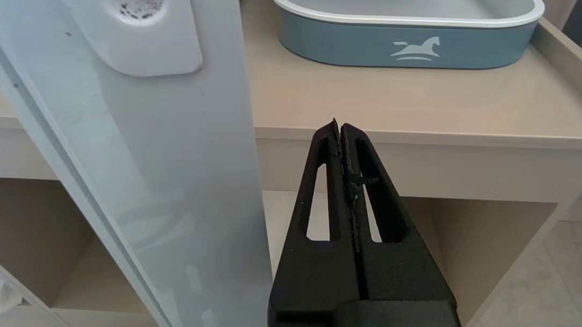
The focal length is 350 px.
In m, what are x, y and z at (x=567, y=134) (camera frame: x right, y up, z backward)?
(0.262, 0.028, -0.313)

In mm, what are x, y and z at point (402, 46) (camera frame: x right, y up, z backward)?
(128, 134, -387)

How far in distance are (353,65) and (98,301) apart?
2.246ft

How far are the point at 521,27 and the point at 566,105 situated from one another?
0.336 feet

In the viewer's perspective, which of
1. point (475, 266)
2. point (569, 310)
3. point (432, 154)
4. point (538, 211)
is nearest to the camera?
point (432, 154)

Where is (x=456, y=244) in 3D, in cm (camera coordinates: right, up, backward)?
(33.1, -16.3, -68.3)

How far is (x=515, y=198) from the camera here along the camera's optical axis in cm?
38.8

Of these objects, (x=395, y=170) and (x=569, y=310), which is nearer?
(x=395, y=170)

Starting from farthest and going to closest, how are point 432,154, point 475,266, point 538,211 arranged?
1. point 475,266
2. point 538,211
3. point 432,154

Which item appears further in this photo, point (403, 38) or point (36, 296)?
point (36, 296)

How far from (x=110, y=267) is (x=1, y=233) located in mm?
219

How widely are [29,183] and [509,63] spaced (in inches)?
31.06

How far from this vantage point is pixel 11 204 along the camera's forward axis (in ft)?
2.03

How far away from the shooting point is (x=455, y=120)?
1.095ft

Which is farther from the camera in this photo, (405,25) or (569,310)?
(569,310)

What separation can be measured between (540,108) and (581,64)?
7.7 centimetres

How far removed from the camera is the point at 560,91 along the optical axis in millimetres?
363

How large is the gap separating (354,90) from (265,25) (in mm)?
201

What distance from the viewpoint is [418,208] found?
0.86 m

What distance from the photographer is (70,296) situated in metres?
0.74

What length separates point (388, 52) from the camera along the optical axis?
1.293ft

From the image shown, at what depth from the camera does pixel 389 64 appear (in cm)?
40.4

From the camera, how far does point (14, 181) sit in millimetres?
624
